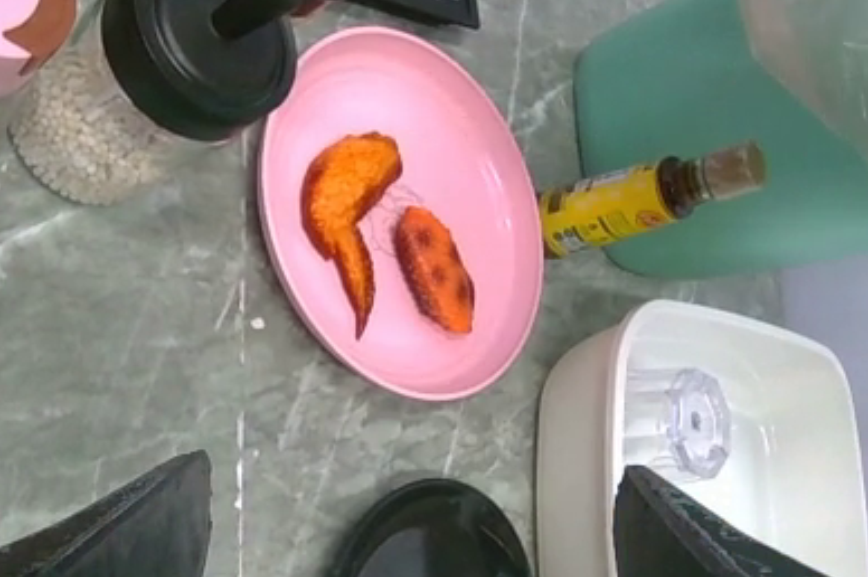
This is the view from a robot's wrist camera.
1. After rotating the photo 90 degrees clockwise, is the black-lidded jar seen at (193, 43) lower or higher than the yellow-labelled bottle seen at (629, 202)?
Higher.
2. Suppose a toss meant for the black-lidded jar seen at (193, 43) hit the yellow-labelled bottle seen at (629, 202) instead. Did it go wide to the right or left of the target, as seen by the camera?
Right.
